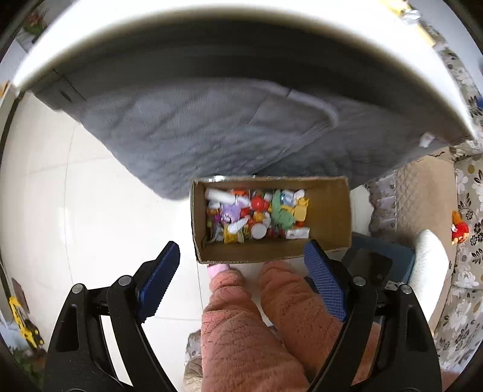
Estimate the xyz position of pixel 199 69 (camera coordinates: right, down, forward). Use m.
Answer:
(-0.034, -0.099, 0.119)

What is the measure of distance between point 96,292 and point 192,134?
0.750 feet

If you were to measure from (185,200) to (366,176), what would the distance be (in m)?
0.664

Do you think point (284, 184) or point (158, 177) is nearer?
point (158, 177)

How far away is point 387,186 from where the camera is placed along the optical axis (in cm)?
69.8

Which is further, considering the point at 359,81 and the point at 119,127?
the point at 119,127

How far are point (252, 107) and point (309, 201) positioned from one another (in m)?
0.527

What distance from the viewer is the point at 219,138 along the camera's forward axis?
26.9 centimetres

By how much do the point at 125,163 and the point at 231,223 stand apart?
15.92 inches

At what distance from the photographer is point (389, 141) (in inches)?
9.89

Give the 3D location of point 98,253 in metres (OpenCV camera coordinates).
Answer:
(-0.704, 0.280, 0.674)

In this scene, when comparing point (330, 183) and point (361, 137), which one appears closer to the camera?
point (361, 137)

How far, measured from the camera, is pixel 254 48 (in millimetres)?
97

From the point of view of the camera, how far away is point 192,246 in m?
0.732

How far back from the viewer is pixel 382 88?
0.119m

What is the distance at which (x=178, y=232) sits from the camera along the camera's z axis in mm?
732

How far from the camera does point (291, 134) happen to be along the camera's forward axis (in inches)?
9.76
